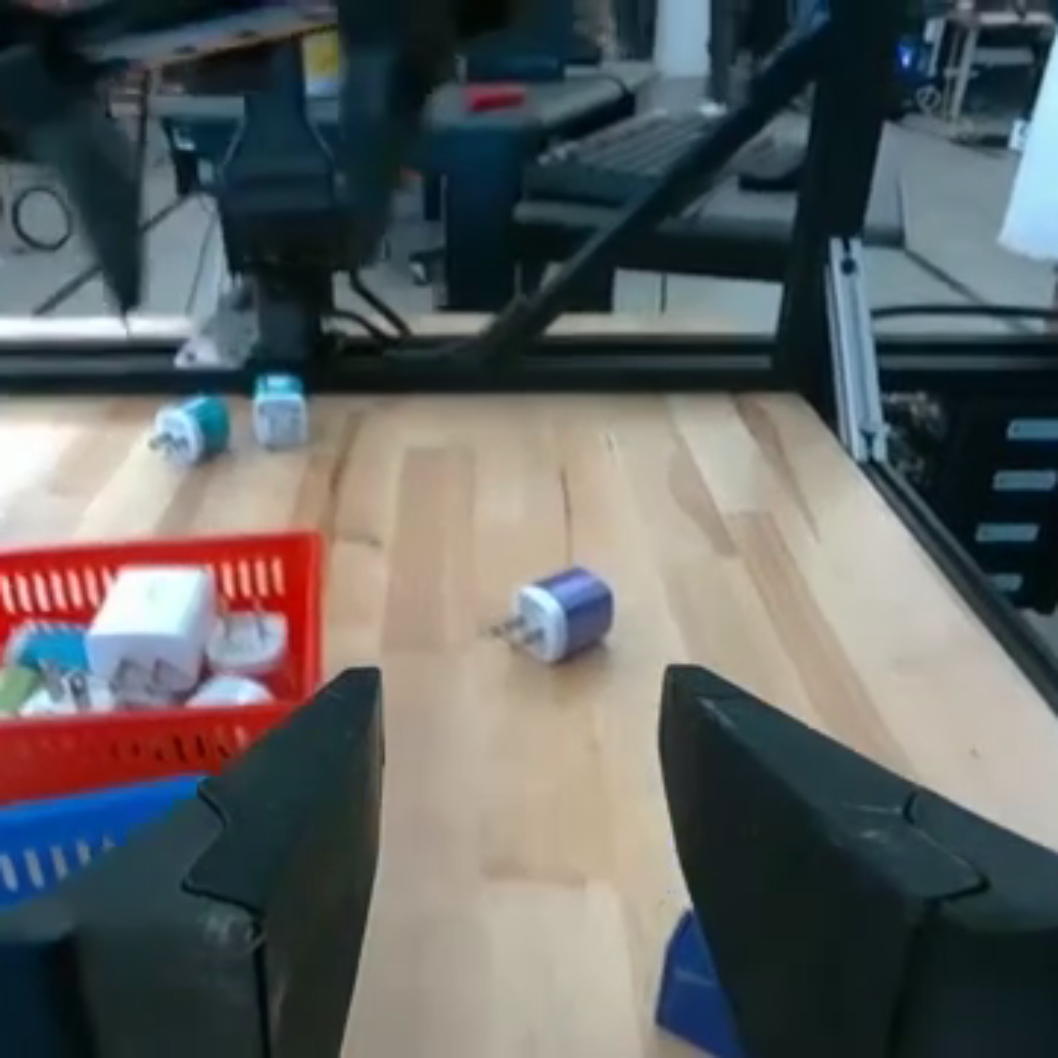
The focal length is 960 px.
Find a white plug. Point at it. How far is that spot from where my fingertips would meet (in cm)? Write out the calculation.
Where the fingertips would meet: pixel (528, 705), depth ≈ 11.0 cm
White plug: pixel (148, 633), depth ≈ 34.6 cm
Ahead = object depth − fingertip depth = 34.6 − 11.0 = 23.6 cm
Right of the fingertips ≈ -11.6 cm
Down from the fingertips ≈ 1.5 cm
Distance = √(ahead² + right² + down²) = √(23.6² + (-11.6)² + 1.5²) = 26.3 cm
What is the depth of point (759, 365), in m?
0.681
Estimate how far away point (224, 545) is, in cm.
39.5
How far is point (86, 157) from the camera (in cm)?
27.9
